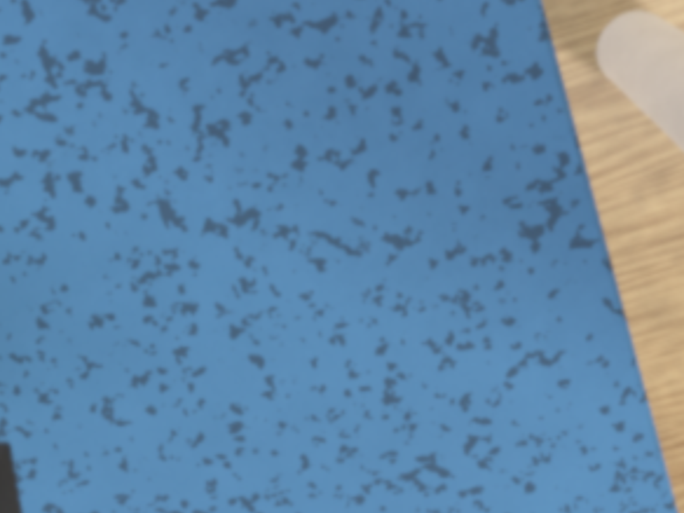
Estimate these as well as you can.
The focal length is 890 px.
### Check whether the distance from the camera to the surface at x=301, y=211 is below 300 mm.
Yep.

### In this picture, how far from the camera is the surface at x=139, y=10? [mm] Just the number.
224

### Give an estimate of the distance between the surface at x=139, y=10 and the surface at x=301, y=211. [mm] Just the number.
70

### Can you tell how far the surface at x=263, y=200 is from the camera? [mm] Just the number.
248

